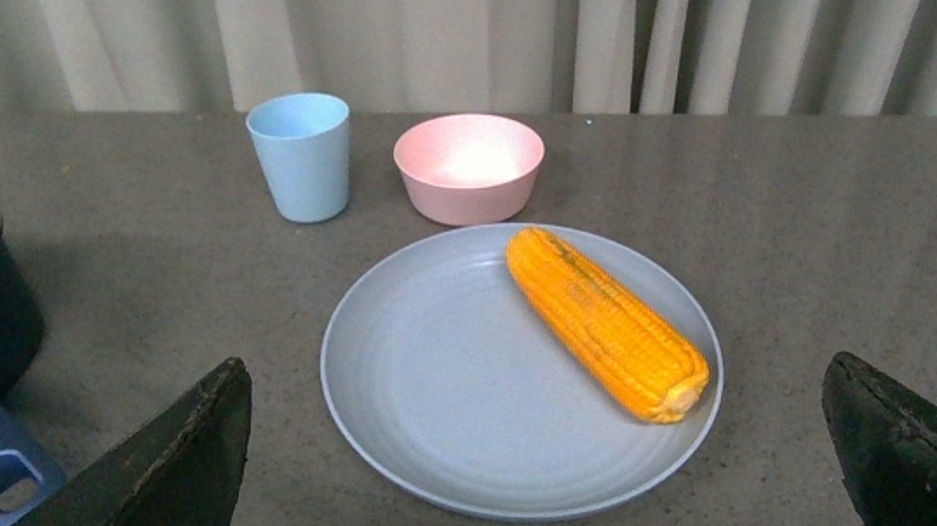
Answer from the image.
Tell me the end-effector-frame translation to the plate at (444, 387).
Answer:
left 1.1 in, down 8.5 in, forward 8.7 in
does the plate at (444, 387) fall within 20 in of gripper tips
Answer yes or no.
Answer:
yes
